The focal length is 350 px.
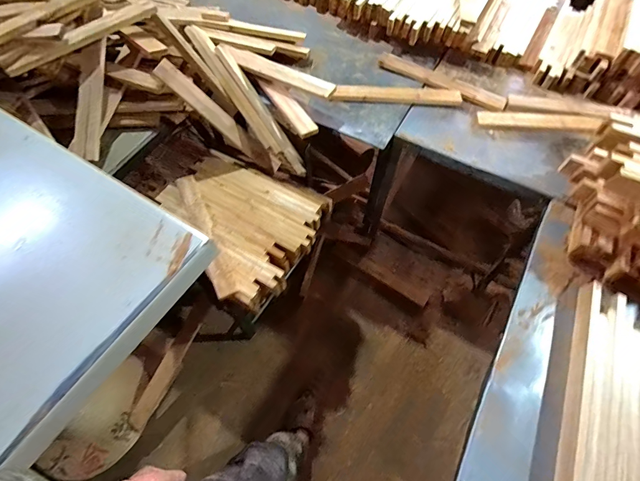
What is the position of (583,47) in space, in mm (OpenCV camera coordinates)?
(923, -678, 1231)

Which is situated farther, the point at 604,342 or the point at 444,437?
the point at 444,437

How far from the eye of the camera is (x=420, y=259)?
5.302 feet

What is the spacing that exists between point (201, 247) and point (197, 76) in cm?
82.2

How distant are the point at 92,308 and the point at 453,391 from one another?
4.267 ft

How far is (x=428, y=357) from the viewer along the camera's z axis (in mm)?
1434

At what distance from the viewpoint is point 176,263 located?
0.63 m

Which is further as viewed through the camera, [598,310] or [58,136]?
[58,136]

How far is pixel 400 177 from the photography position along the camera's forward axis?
167.7 cm

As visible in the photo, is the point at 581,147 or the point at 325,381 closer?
the point at 581,147

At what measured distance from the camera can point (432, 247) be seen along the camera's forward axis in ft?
5.24

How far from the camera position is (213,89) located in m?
1.23

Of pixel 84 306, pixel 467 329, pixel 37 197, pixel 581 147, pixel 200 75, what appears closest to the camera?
pixel 84 306

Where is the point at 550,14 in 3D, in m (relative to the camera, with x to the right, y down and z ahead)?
(0.937, -0.916, 1.424)

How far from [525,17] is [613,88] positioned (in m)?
0.52

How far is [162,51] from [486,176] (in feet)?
3.56

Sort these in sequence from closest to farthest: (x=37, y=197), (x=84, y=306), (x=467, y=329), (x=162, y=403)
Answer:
1. (x=84, y=306)
2. (x=37, y=197)
3. (x=162, y=403)
4. (x=467, y=329)

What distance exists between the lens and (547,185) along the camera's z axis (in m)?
1.03

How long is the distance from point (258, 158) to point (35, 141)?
61.4 cm

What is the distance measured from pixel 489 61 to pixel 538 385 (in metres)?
1.16

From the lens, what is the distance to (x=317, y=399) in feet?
4.43

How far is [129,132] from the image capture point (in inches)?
43.01

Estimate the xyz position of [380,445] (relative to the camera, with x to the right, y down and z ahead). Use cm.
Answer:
(22.5, 75.7, 129.9)
